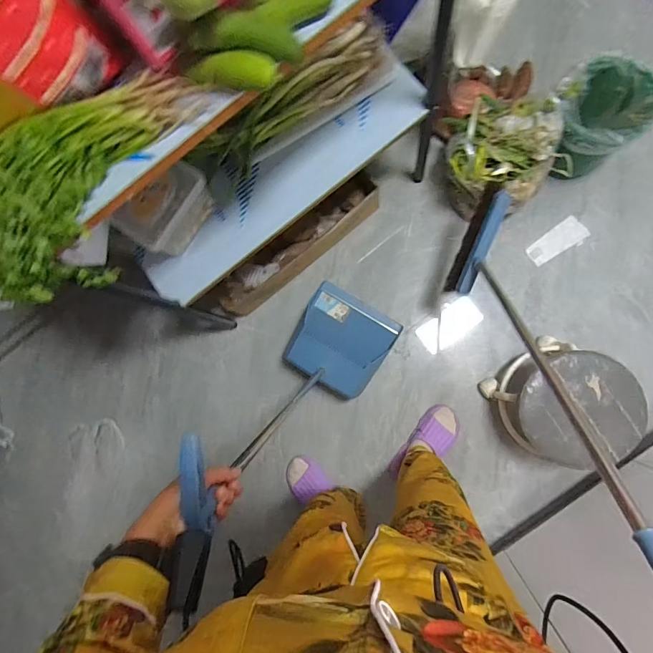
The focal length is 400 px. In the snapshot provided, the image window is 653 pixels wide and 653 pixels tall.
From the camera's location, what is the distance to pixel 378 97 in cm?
95.5

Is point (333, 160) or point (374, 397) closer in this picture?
point (333, 160)

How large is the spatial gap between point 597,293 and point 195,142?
3.952ft

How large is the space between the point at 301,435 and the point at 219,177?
2.568 feet

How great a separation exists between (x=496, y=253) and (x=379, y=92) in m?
0.599

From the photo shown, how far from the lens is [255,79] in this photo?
509 millimetres

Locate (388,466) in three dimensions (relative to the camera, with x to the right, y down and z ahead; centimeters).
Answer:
(18.7, 42.3, 121.0)

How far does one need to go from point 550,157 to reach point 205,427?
1248mm

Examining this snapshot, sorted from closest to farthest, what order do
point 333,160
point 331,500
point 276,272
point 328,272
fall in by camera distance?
point 331,500 < point 333,160 < point 276,272 < point 328,272

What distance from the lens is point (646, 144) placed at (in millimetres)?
1221

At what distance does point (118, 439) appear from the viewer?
1.304 metres

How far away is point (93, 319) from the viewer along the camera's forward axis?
136.0 centimetres

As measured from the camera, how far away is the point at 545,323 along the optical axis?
1.207 meters

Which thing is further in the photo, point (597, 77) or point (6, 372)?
point (6, 372)

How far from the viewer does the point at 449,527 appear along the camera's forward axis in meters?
0.583

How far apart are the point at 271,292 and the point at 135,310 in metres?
0.494

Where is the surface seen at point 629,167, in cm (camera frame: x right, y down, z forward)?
(91.4, -48.0, 120.6)

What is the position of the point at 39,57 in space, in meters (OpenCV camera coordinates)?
(-0.327, -0.307, 0.457)

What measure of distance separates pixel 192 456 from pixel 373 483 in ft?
2.957

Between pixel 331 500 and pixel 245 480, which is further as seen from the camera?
pixel 245 480

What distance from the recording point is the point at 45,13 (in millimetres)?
440

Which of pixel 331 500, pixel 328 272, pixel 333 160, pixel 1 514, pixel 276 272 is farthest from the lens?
pixel 1 514

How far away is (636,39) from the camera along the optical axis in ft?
4.288
